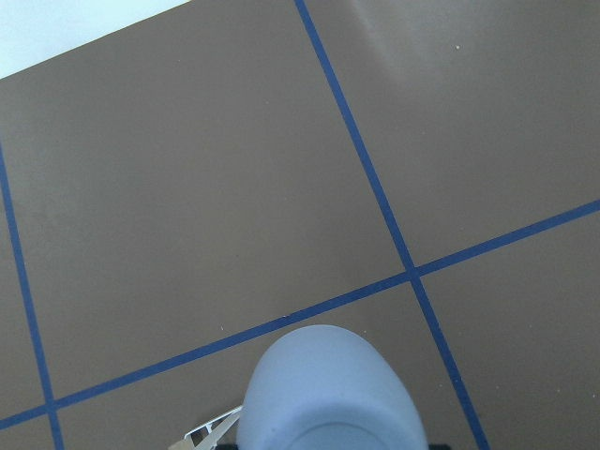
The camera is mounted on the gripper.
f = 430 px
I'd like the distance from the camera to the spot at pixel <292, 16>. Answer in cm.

51.2

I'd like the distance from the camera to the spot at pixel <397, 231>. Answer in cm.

45.4

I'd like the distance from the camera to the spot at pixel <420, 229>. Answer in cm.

45.1

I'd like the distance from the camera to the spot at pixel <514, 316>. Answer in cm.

42.5

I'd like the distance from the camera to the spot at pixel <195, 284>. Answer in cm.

46.9

